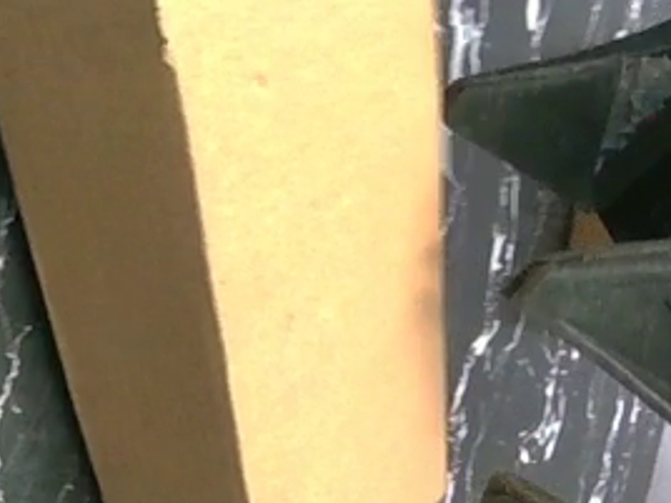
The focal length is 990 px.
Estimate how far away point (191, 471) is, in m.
0.22
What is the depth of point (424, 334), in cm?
26.1
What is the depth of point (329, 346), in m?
0.23
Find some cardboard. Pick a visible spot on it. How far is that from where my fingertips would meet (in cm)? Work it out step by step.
Where the fingertips would meet: pixel (187, 492), depth ≈ 14.9 cm
Cardboard: pixel (209, 61), depth ≈ 17.2 cm
Ahead = object depth − fingertip depth = 17.2 − 14.9 = 2.3 cm
Right of the fingertips ≈ 0.3 cm
Down from the fingertips ≈ -7.2 cm
Distance = √(ahead² + right² + down²) = √(2.3² + 0.3² + (-7.2)²) = 7.6 cm
